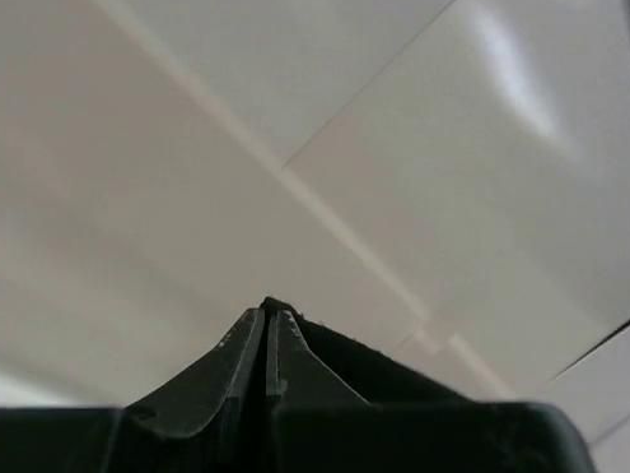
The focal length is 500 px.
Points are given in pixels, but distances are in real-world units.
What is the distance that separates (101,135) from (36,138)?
8.0cm

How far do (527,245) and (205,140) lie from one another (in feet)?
2.456

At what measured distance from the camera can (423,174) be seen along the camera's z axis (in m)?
0.890

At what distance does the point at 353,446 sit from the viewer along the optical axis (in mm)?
32

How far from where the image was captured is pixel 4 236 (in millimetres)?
662

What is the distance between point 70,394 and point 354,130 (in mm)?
665

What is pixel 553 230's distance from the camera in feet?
3.649

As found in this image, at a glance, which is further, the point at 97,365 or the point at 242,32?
the point at 97,365

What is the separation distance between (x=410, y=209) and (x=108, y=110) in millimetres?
537

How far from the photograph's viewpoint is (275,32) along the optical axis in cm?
67.3

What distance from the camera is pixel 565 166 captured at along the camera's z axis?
102.1cm

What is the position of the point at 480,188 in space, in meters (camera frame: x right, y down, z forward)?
(0.310, -0.090, 0.961)

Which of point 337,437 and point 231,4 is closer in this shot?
point 337,437

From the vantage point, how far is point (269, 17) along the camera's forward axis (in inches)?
25.97

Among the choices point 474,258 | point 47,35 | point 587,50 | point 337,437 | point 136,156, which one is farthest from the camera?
point 474,258

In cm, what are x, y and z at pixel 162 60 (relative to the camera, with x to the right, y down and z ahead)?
(-19.6, -22.5, 63.5)

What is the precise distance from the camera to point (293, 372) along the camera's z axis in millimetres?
91

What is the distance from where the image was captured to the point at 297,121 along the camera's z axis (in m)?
0.750

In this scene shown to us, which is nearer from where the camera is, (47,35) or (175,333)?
(47,35)

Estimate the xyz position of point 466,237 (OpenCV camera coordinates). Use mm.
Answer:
(302, 4, 1017)

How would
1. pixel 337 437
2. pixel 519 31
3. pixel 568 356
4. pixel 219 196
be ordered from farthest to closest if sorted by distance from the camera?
pixel 568 356, pixel 519 31, pixel 219 196, pixel 337 437

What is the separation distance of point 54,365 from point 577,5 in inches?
40.84

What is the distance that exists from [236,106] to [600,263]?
3.314 feet
